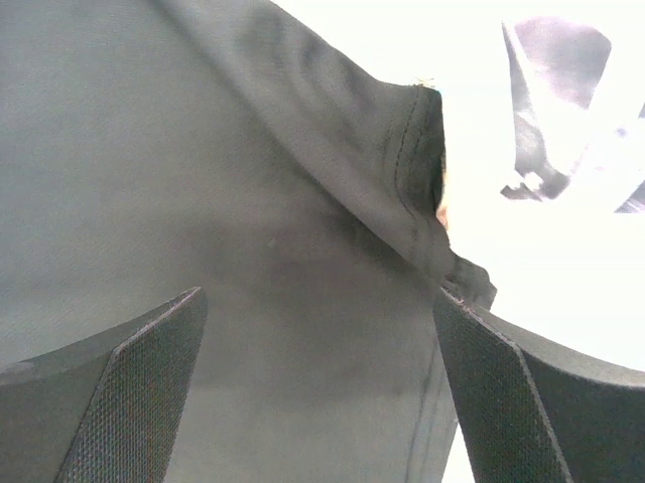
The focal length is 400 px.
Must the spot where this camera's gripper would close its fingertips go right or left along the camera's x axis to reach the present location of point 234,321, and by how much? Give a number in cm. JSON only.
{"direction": "left", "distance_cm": 4.1}

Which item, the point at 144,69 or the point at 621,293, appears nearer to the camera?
the point at 144,69

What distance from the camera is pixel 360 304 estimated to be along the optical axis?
0.190 meters

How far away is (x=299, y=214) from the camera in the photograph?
0.180 m

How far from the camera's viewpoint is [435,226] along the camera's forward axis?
7.03 inches

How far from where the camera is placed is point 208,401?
19.7 cm

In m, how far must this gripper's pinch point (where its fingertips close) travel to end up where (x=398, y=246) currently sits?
0.052

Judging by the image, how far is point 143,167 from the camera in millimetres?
174

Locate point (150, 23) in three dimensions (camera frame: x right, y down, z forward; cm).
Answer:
(-7.1, -9.2, 16.2)

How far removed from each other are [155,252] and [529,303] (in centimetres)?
18.1

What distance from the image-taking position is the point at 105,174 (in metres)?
0.174

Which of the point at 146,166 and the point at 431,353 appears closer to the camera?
the point at 146,166

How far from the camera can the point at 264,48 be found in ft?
0.544

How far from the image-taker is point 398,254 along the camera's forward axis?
18.5 centimetres

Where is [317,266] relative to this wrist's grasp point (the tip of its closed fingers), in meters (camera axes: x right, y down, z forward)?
(-0.001, -0.010, 0.036)

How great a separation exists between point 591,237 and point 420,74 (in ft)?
0.370

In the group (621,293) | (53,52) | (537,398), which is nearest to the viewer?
(537,398)

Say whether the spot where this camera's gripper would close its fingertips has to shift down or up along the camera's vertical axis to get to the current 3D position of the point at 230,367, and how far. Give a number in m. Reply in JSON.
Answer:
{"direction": "down", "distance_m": 0.041}

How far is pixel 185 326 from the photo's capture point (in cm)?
12.7

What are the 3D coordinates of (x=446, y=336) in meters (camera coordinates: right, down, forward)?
(0.042, 0.031, 0.134)

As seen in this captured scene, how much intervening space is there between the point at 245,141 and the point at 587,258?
0.560ft

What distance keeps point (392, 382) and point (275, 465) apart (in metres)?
0.076

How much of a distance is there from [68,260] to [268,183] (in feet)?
0.326

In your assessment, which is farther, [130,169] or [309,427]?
[309,427]

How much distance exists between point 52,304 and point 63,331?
0.014 meters

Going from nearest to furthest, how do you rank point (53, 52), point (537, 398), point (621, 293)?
point (537, 398)
point (53, 52)
point (621, 293)

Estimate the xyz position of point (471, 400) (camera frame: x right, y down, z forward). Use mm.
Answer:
(42, 44, 111)
